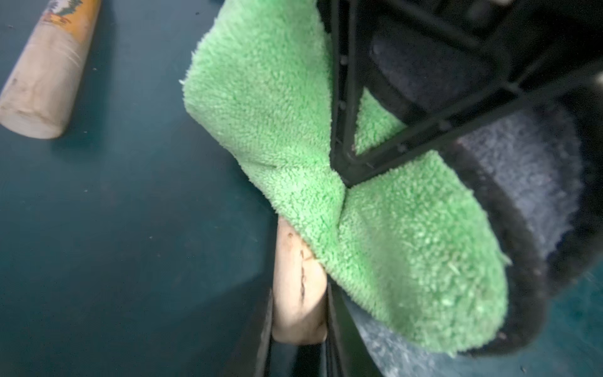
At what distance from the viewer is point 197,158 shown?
12.1 centimetres

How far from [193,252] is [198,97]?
0.07m

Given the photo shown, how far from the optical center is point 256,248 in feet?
0.35

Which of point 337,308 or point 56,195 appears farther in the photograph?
point 56,195

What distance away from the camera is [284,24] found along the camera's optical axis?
2.45 inches

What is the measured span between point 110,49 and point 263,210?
15.5cm

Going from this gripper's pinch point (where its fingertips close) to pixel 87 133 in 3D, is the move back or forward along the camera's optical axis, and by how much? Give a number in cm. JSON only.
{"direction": "forward", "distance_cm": 2.4}

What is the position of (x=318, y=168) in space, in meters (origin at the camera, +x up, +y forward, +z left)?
(0.006, 0.090, -0.008)

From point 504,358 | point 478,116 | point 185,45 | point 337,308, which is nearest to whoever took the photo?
point 478,116

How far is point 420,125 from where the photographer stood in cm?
6.2

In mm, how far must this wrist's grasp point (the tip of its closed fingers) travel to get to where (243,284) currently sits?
27

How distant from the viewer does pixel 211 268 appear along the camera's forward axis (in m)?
0.10

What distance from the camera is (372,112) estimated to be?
0.07 meters

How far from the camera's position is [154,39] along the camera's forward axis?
15.6 cm

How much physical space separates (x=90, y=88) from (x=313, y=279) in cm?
17.2

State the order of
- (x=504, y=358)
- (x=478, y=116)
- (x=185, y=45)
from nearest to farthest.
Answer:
(x=478, y=116)
(x=504, y=358)
(x=185, y=45)

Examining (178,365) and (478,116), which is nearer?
(478,116)

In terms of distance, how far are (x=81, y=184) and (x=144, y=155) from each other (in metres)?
0.03

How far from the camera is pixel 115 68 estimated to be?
0.463ft

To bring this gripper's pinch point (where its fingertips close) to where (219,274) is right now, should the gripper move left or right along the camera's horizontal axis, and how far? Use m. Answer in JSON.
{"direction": "left", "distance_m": 0.037}

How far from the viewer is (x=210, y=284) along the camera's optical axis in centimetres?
9.7

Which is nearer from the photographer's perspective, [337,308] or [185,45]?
[337,308]

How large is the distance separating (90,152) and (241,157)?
0.310 feet

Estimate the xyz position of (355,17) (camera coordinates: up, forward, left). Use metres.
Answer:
(0.042, 0.057, -0.015)

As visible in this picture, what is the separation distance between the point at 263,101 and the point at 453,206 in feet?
0.21

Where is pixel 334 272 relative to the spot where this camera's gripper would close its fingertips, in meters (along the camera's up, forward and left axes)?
(0.017, -0.009, -0.014)

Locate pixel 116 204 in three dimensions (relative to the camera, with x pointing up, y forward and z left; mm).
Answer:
(-10, 106, 92)
